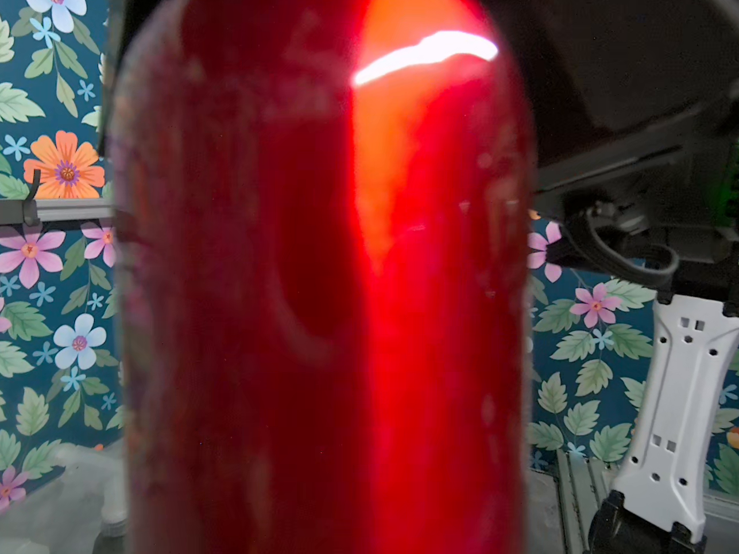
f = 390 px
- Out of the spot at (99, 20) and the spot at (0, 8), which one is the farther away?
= spot at (99, 20)
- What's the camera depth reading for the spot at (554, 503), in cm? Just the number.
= 63.4
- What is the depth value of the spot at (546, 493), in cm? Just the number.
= 65.5
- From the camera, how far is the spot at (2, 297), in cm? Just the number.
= 49.8
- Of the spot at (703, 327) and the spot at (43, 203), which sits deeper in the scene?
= spot at (43, 203)
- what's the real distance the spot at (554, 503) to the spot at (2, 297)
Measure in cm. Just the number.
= 86.5
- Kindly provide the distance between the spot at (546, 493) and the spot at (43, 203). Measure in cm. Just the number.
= 86.9
